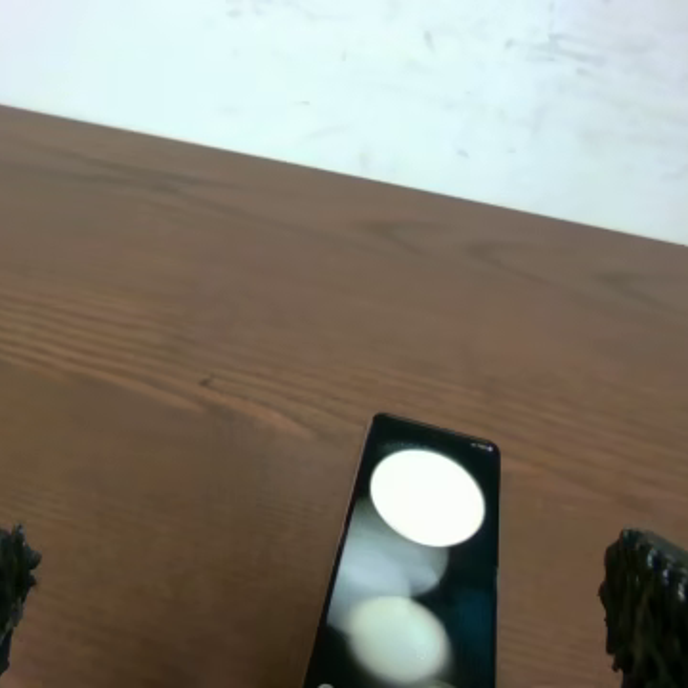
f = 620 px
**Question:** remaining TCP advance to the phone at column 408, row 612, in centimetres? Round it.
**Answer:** approximately 11 centimetres

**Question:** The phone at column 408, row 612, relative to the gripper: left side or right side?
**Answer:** right

